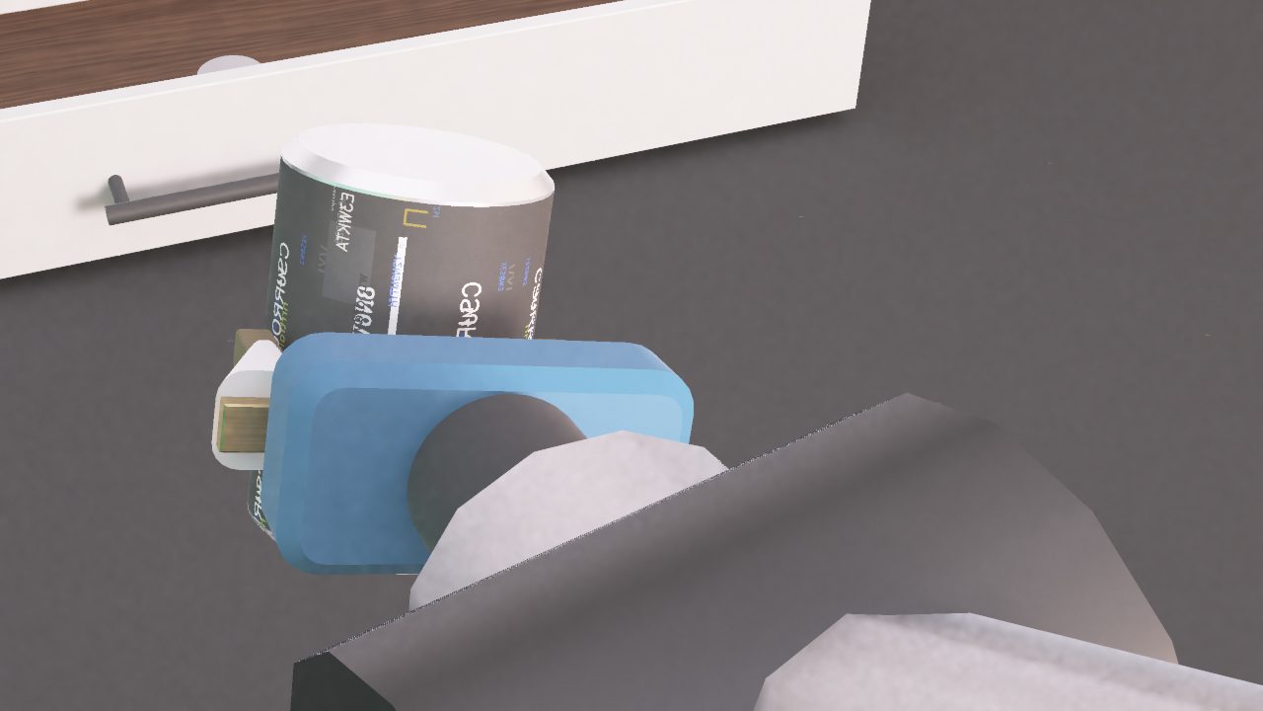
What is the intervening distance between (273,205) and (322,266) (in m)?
0.643

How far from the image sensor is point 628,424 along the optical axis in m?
0.472

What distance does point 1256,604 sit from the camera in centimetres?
97.5

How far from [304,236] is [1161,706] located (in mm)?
311

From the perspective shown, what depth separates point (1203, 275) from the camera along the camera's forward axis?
1.169 metres

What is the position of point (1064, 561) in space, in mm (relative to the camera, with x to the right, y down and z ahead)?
(69, 33, 314)

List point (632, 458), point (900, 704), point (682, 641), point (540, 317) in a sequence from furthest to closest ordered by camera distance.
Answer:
point (540, 317)
point (632, 458)
point (682, 641)
point (900, 704)

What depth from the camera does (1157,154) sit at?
1.260 metres

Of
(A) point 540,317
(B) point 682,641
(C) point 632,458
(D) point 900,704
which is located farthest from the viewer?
(A) point 540,317

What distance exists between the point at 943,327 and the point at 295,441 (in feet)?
2.373

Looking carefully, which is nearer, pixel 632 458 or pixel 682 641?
pixel 682 641

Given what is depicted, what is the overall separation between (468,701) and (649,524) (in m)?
0.052

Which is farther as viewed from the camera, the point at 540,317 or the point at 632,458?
the point at 540,317

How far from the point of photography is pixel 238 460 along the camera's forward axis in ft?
1.571

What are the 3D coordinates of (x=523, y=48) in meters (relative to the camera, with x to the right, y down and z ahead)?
(-0.062, -0.176, 1.134)

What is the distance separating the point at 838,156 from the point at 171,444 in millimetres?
462

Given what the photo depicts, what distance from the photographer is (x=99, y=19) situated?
1299 millimetres

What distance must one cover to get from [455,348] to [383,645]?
0.171 metres

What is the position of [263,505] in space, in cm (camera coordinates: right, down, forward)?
(-8.7, 3.6, 46.8)

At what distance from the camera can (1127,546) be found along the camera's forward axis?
100.1 centimetres

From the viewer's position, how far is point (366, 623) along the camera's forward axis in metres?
0.941

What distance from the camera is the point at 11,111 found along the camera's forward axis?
104.3cm
